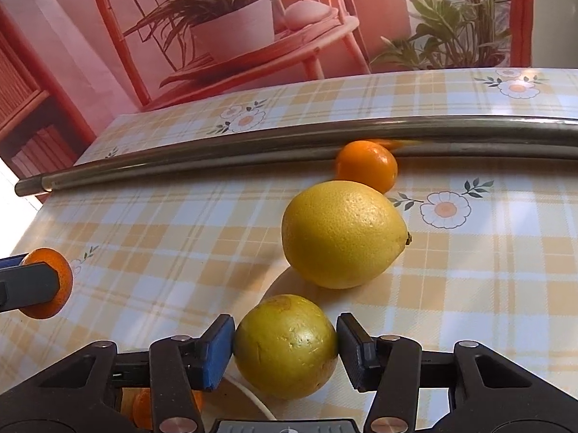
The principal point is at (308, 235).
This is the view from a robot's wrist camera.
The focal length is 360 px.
Write the position of the large lemon relative to the camera as x, y, z, in inches, using the axes x forward, y left, z up. 6.3, -1.0, 0.1
Determine the 3D coordinates of the small tangerine in the camera frame, defined as x forward, y left, z up, and express them in inches. 8.3, -2.0, 1.7
